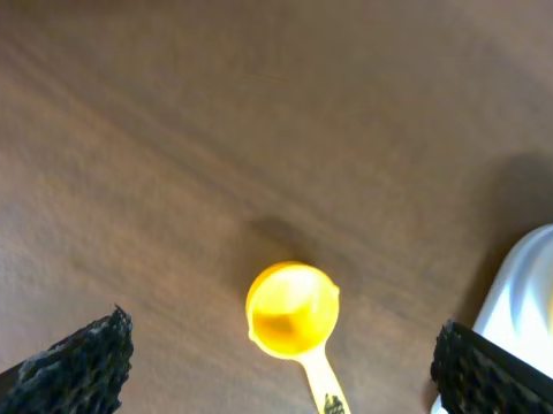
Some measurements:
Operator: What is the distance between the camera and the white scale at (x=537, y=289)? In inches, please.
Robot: It's 11.5 inches away.
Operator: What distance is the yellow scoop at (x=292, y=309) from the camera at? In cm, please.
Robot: The camera is 27.9 centimetres from the yellow scoop at (x=292, y=309).
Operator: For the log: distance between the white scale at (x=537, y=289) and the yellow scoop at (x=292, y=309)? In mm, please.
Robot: 200 millimetres
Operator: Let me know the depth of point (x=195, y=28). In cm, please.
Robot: 29.4 centimetres, roughly.
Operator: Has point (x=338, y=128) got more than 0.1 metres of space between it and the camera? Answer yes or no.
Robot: Yes.
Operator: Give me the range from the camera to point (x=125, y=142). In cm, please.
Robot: Depth: 27.6 centimetres.
